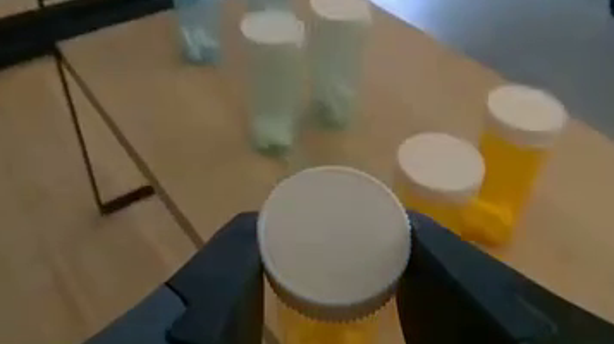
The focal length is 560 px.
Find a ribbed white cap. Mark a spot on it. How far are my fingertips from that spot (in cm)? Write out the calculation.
Where the fingertips would meet: at (334, 234), depth ~ 10.9 cm
Ribbed white cap: at (527, 112), depth ~ 18.7 cm
Ahead = object depth - fingertip depth = 18.7 - 10.9 = 7.8 cm
Right of the fingertips ~ 7.2 cm
Down from the fingertips ~ -2.7 cm
Distance = sqrt(ahead**2 + right**2 + down**2) = sqrt(7.8**2 + 7.2**2 + (-2.7)**2) = 11.0 cm
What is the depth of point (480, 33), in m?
2.354
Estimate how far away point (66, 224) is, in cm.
41.6
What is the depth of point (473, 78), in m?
0.312
